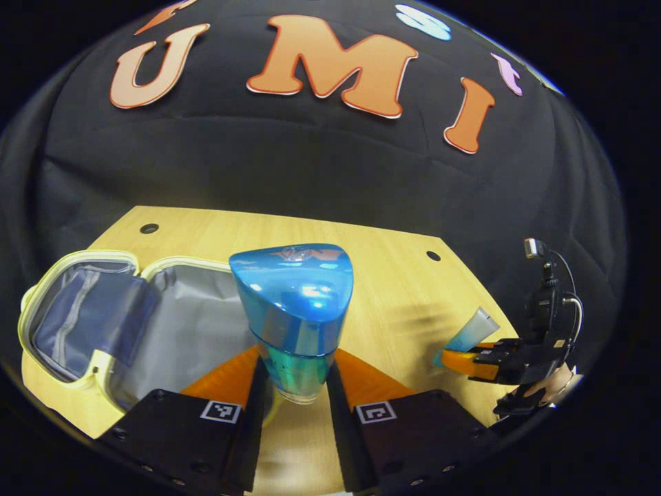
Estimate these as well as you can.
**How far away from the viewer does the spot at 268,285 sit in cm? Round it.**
about 7 centimetres

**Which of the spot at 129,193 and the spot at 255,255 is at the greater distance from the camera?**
the spot at 129,193

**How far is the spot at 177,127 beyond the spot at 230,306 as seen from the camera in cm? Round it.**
about 6 centimetres

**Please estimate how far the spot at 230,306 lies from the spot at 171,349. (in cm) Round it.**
about 12 centimetres

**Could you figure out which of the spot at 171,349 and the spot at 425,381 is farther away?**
the spot at 425,381

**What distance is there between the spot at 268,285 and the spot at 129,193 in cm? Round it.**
about 69 centimetres

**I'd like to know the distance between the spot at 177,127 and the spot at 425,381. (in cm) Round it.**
about 77 centimetres

